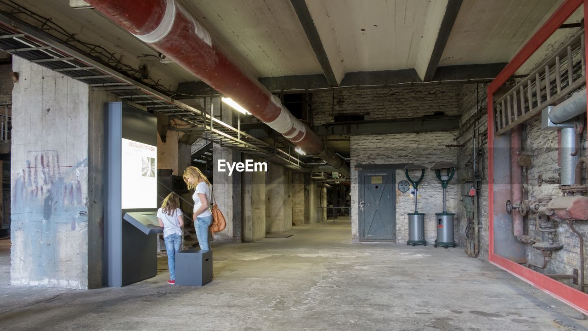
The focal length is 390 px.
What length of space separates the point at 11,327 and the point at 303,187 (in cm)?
1690

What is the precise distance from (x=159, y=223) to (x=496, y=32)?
18.6 feet

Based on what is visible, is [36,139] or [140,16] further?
[36,139]

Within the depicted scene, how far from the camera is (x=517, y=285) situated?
17.9ft

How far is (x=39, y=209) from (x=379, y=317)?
4.84 m

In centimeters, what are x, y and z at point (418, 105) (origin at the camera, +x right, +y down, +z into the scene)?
(355, -170, 1108)

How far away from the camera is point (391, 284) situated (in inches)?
221

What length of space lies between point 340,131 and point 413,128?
2.05 m

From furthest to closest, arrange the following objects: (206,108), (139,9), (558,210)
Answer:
(206,108)
(558,210)
(139,9)

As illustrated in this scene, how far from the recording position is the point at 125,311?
4262 millimetres

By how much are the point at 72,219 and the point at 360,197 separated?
7.95 meters

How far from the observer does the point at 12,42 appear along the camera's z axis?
3879 mm

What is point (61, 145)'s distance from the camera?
550cm

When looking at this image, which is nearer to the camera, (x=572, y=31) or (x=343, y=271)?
(x=572, y=31)

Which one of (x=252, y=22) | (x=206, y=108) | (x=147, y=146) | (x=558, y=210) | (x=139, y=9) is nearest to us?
(x=139, y=9)

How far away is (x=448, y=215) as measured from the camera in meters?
9.98

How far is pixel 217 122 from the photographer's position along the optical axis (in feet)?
24.4

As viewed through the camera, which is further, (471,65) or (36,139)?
(471,65)

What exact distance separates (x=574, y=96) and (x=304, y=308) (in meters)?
3.54

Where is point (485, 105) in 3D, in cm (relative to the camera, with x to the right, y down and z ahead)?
(387, -120, 785)

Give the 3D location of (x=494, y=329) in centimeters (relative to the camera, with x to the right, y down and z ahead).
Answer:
(188, 153, 362)

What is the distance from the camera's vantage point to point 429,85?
725 centimetres

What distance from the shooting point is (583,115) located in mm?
4188
